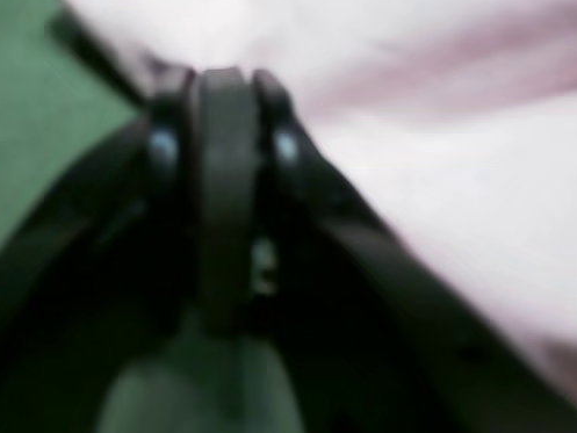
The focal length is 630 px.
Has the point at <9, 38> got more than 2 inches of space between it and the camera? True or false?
True.

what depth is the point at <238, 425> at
About 11.6 centimeters.

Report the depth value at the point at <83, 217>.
About 7.8 centimeters.

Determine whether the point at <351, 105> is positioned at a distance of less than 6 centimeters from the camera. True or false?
False.

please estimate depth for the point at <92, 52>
About 11.5 centimeters.

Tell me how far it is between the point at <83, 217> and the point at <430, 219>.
About 7.2 centimeters.

